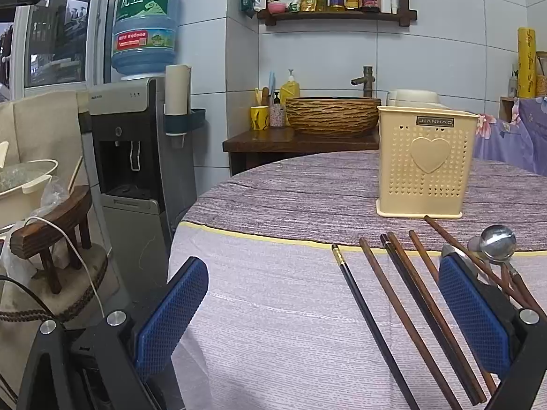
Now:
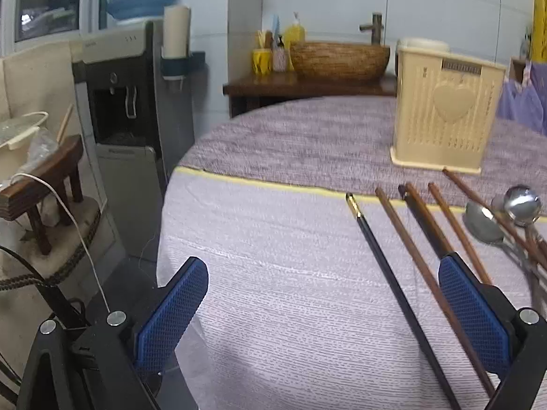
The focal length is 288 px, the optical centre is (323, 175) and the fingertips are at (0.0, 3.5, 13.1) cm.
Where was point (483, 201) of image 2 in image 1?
[459, 243]
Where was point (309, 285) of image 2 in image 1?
[296, 322]
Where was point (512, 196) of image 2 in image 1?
[486, 236]
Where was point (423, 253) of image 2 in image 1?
[399, 294]
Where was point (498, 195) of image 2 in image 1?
[476, 236]
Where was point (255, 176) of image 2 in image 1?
[252, 231]
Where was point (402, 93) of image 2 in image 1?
[382, 149]
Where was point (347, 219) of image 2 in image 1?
[332, 267]
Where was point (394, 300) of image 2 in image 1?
[370, 334]
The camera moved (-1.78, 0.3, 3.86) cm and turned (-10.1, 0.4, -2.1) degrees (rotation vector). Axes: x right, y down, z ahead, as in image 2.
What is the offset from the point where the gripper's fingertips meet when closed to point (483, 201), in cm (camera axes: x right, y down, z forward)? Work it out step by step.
Match in image 1: (459, 243)
Lens distortion: too large to triangulate
Depth ≈ 29.8 cm
Right of the camera ≈ 18.6 cm
Down from the camera ≈ 3.0 cm
Offset = (right, down, depth) − fingertips = (18.6, 3.0, 29.8) − (0.0, 3.5, 13.1) = (18.6, -0.5, 16.7) cm
Between the fingers? no
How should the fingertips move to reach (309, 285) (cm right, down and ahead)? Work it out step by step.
Match in image 1: (296, 322)
Lens distortion: too large to triangulate
Depth ≈ 19.5 cm
Right of the camera ≈ -1.0 cm
Down from the camera ≈ 7.8 cm
Offset = (right, down, depth) − fingertips = (-1.0, 7.8, 19.5) − (0.0, 3.5, 13.1) = (-1.0, 4.3, 6.4) cm
Between the fingers? no
